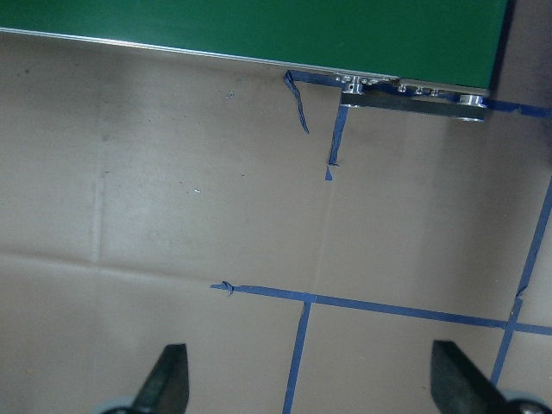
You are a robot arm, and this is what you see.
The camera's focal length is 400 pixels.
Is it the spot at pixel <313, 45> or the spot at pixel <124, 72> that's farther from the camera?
The spot at pixel <124, 72>.
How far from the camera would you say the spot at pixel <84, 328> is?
Around 47.3 cm.
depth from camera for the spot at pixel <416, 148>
Around 42.2 cm.
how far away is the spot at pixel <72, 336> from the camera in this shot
Around 47.6 cm.
